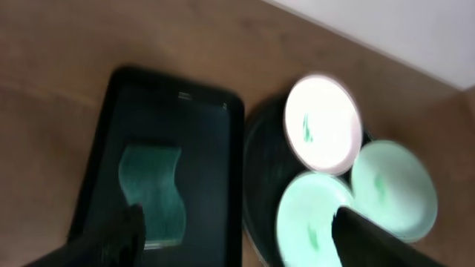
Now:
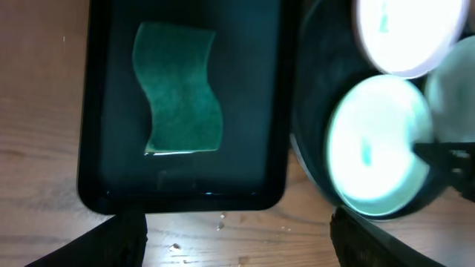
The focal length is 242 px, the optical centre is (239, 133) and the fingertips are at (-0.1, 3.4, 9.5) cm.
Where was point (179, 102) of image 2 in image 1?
[151, 202]
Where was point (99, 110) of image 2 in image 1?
[86, 211]
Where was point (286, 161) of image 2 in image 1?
[241, 247]
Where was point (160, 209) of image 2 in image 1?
out of view
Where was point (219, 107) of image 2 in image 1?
[183, 204]
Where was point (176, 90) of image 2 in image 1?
[150, 193]
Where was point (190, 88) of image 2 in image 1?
[161, 190]
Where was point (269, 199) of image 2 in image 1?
out of view
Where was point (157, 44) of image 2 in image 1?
[138, 159]
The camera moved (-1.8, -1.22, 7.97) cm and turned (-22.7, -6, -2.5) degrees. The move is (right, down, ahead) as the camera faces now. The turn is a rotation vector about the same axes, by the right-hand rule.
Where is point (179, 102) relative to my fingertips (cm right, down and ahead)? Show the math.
Same point in image 1: (151, 202)
Lens distortion: small
Corrected for the turn = (151, 202) rotated by (22.7, 6, 2.5) degrees = (180, 100)
Parallax in y = 100 − 102 = -2 px, too small to triangulate
Depth by eye ≈ 22.0 cm
Right of the camera = (x − centre x) × depth ÷ focal length = (179 − 239) × 22.0 ÷ 242 = -5.5 cm
Down from the camera = (y − centre y) × depth ÷ focal length = (102 − 133) × 22.0 ÷ 242 = -2.8 cm
Offset = (right, down, depth) − fingertips = (-5.5, -2.8, 22.0) − (-0.1, 3.4, 9.5) = (-5.4, -6.2, 12.5) cm
Would closing now pinch that exact spot? no
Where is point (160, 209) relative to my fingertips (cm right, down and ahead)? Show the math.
Same point in image 1: out of view, so can't triangulate
Depth by eye ≈ 23.4 cm
Right of the camera = (x − centre x) × depth ÷ focal length = (160 − 239) × 23.4 ÷ 242 = -7.6 cm
Down from the camera = (y − centre y) × depth ÷ focal length = (209 − 133) × 23.4 ÷ 242 = 7.3 cm
Offset = (right, down, depth) − fingertips = (-7.6, 7.3, 23.4) − (-0.1, 3.4, 9.5) = (-7.5, 3.9, 13.9) cm
Would closing now pinch that exact spot? no
